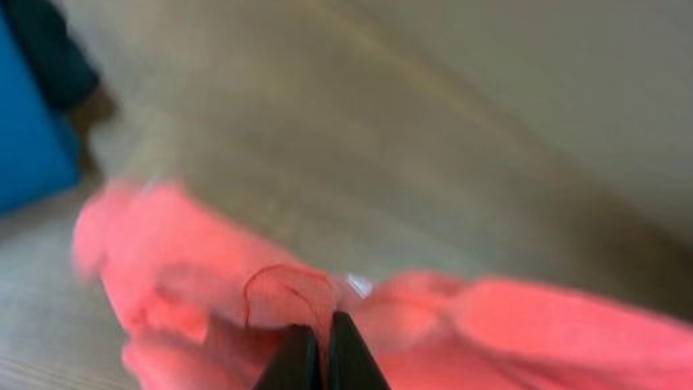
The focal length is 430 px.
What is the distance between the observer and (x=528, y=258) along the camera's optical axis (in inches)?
26.61

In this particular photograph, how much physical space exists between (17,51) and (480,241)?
1.874 ft

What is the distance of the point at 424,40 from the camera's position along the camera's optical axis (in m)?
0.586

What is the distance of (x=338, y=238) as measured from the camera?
0.519m

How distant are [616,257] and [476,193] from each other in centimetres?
34.3

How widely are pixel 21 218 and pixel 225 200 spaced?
0.183 metres

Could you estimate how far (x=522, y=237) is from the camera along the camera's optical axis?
2.220 feet

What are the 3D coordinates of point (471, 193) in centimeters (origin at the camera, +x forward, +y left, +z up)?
(63.7, -18.1, 0.2)

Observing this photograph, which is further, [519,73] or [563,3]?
[519,73]

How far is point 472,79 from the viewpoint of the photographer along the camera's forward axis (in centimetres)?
63.1

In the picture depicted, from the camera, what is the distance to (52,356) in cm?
36.2

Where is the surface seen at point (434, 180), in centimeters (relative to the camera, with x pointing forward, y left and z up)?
(60.7, -12.1, 2.1)

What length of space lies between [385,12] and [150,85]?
31.0 centimetres

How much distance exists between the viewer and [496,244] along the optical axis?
0.647 meters

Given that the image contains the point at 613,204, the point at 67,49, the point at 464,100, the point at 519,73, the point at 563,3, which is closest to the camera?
the point at 67,49

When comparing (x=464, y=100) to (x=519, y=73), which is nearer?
(x=519, y=73)

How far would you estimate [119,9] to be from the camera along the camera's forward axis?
17.02 inches

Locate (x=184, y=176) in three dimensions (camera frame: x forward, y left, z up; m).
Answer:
(0.441, 0.169, 0.020)

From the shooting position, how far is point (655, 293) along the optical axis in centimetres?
83.2

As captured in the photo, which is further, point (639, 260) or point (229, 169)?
point (639, 260)

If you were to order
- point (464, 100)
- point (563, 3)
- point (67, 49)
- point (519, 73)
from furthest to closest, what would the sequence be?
point (464, 100) > point (519, 73) > point (563, 3) > point (67, 49)

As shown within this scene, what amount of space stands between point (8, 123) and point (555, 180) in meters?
0.739

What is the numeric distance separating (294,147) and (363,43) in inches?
7.40
